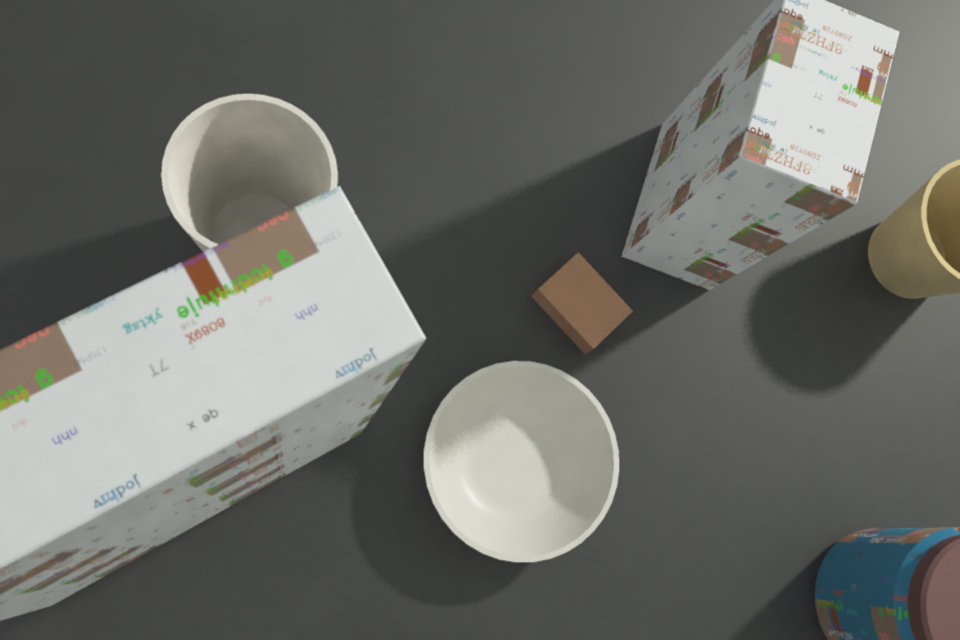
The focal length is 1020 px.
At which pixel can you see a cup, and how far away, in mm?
[243, 166], 559 mm

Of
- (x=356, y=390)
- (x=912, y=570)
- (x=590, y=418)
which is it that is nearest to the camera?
(x=356, y=390)

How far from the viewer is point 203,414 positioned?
0.935ft

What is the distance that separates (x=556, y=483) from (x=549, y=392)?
53 mm

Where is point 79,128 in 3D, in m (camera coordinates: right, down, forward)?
(-0.231, -0.110, 0.588)

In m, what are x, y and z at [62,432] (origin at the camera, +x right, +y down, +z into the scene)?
(-0.113, 0.031, 0.278)

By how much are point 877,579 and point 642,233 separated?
9.01 inches

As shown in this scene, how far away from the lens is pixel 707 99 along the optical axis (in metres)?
0.563

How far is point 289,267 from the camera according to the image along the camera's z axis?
0.298m

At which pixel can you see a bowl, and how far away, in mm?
[521,461], 591 mm

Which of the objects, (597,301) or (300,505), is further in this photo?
(597,301)

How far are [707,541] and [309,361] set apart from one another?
0.381 meters

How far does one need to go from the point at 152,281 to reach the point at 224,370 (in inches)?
1.29

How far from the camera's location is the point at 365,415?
466 mm

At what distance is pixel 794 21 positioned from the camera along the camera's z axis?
486 millimetres

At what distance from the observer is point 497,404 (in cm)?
59.2

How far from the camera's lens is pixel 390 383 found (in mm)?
379

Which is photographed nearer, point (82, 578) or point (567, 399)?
point (82, 578)

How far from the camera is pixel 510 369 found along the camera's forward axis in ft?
1.888
